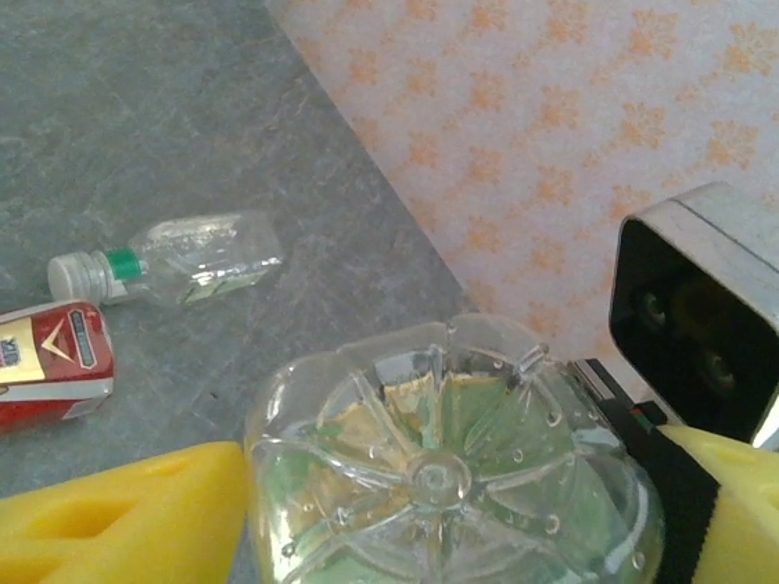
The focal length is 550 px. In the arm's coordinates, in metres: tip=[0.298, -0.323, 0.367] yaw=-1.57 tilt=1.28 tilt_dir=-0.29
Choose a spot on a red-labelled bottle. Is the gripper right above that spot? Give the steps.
Red-labelled bottle: at (54, 355)
Going straight down, the gripper lands: below the image
Gap right in the image ≈ -0.043 m
Gap up in the image ≈ 0.123 m
Image right, in the arm's axes = (cos(yaw), sin(yaw)) = (cos(-1.57), sin(-1.57)) = (0.001, -1.000)
Image up, in the arm's axes = (-sin(yaw), cos(yaw)) = (1.000, 0.001)
Move = gap right · image right + gap up · image up = -0.043 · (0.001, -1.000) + 0.123 · (1.000, 0.001) = (0.123, 0.043) m
Target = tip + move = (0.298, -0.323) + (0.123, 0.043) = (0.421, -0.280) m
Length of the move = √(0.123² + 0.043²) = 0.130 m
Lined up (within 0.02 m)? 0.130 ≥ 0.02, so no
